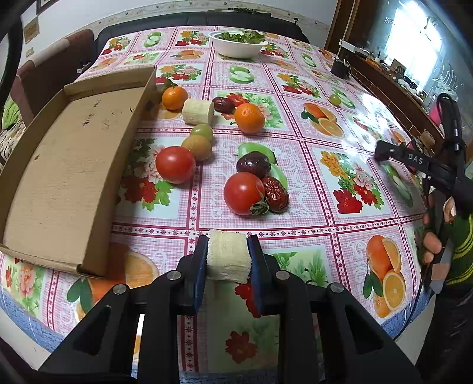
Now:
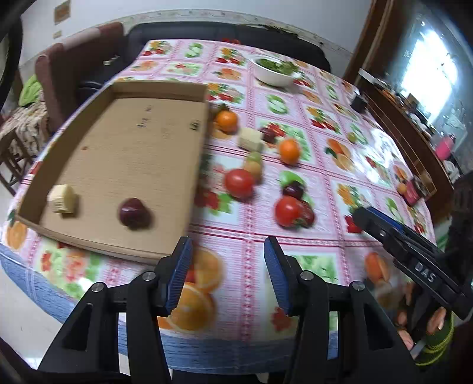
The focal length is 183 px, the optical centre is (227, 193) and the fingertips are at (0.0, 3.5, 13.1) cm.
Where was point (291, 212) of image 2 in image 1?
[247, 195]
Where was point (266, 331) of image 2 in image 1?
[220, 363]
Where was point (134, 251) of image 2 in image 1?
[49, 261]
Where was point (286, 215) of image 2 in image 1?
[241, 199]
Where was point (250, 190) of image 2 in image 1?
[195, 172]
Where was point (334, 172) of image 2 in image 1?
[316, 138]
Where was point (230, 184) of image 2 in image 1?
[160, 167]
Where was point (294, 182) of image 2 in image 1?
[253, 154]
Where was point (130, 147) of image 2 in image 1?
[72, 147]
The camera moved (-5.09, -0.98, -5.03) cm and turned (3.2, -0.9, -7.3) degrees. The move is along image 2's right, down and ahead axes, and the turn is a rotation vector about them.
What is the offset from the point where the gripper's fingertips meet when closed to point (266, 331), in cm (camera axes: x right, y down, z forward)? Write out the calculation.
In image 1: (220, 363)
Lens distortion: too large to triangulate
Depth ≈ 12.4 cm
Right of the camera ≈ 3.4 cm
Down from the camera ≈ 12.1 cm
Offset = (right, down, depth) − fingertips = (3.4, 12.1, 12.4) − (0.0, 3.5, 13.1) = (3.4, 8.6, -0.7) cm
Would the fingertips close on that exact spot? no
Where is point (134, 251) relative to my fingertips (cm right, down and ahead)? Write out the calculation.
In image 1: (49, 261)
Lens distortion: too large to triangulate
Depth ≈ 11.8 cm
Right of the camera ≈ -6.9 cm
Down from the camera ≈ 4.3 cm
Offset = (right, down, depth) − fingertips = (-6.9, 4.3, 11.8) − (0.0, 3.5, 13.1) = (-6.9, 0.8, -1.3) cm
Would the fingertips close on that exact spot? no
